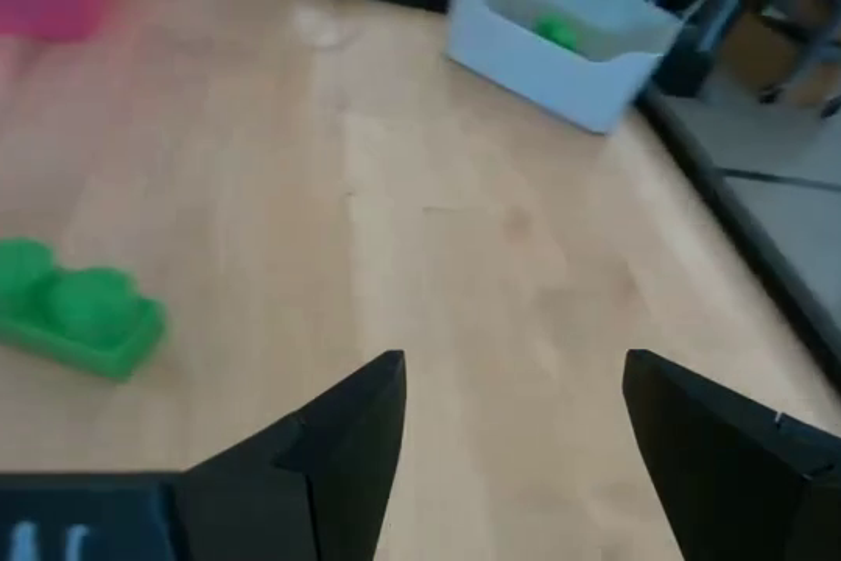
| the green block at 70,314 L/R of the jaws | left |
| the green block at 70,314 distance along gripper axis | 77 mm |
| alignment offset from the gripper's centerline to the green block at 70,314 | left 161 mm, down 22 mm |
